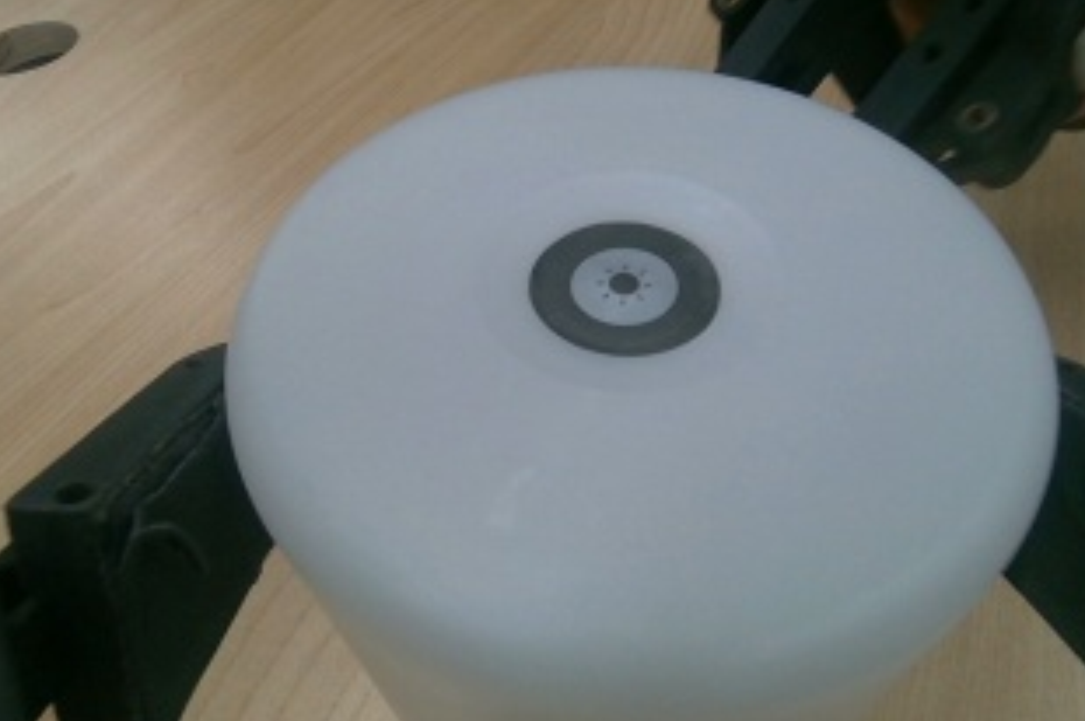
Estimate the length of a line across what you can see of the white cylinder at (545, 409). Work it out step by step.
Real size: about 6.7 cm
Edges: (229, 409), (1055, 409)
Size in pixels = 1055 - 229 = 826 px
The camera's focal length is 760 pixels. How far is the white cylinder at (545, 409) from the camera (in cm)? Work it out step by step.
Distance = focal length * real size / size in pixels = 760 * 6.7 / 826 = 6.2 cm
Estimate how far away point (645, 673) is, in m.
0.05
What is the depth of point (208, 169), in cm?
28.7
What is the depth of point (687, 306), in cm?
6.6
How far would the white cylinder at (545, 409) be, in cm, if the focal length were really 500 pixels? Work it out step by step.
Distance = focal length * real size / size in pixels = 500 * 6.7 / 826 = 4.1 cm
